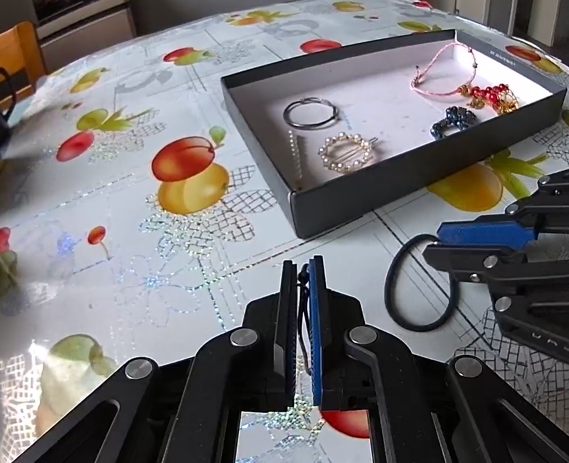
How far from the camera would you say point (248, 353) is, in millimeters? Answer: 73 millimeters
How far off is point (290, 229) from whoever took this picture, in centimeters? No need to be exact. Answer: 22 centimeters
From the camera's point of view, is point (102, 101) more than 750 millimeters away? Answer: no
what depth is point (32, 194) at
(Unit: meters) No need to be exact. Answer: 0.28 meters
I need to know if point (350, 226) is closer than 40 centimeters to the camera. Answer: yes
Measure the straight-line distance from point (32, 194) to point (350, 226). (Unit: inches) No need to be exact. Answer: 12 inches
